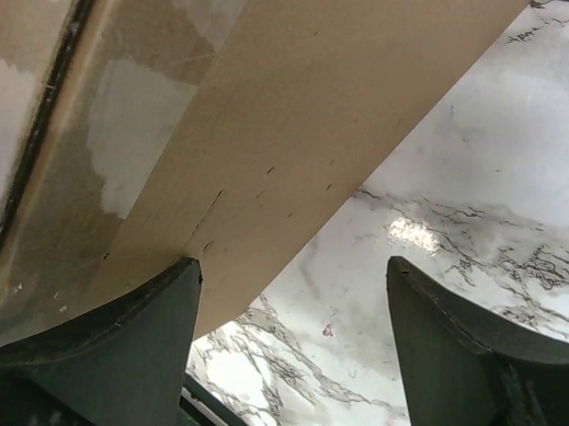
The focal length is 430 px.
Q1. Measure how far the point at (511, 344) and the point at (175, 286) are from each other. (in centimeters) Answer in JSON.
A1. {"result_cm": 8.6}

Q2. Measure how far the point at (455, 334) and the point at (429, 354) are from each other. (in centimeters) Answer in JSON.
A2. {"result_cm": 1.8}

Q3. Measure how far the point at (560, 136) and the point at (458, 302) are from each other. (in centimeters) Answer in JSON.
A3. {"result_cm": 12.7}

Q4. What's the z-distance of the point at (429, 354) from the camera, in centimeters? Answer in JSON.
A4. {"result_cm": 9.5}

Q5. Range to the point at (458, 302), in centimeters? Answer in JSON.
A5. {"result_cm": 9.8}

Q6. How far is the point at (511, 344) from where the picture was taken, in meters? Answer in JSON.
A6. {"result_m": 0.072}

